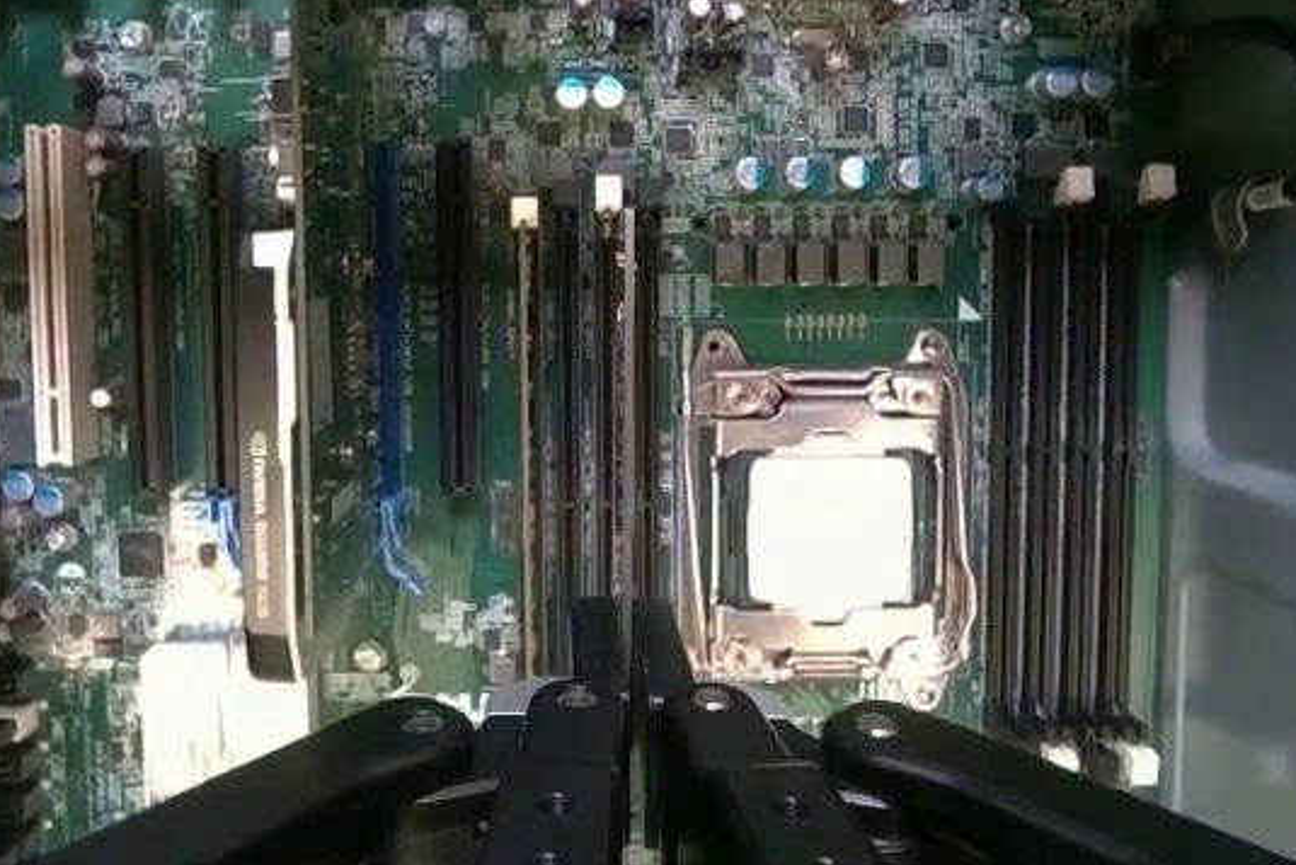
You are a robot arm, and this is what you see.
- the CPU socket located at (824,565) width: 0.073 meters
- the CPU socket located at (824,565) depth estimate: 0.247 meters
